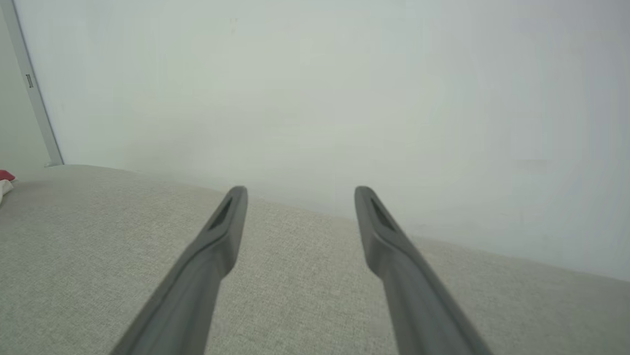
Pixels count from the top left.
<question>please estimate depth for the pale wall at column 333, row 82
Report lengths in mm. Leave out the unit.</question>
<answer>487</answer>
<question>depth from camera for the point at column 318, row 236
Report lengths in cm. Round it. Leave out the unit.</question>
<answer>33</answer>
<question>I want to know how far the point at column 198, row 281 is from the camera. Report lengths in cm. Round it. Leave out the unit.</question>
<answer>7</answer>
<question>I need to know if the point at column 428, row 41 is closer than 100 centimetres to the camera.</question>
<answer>yep</answer>
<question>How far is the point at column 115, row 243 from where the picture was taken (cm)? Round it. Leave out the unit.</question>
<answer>28</answer>
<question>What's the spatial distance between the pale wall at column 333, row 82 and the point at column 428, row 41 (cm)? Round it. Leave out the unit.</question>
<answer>16</answer>
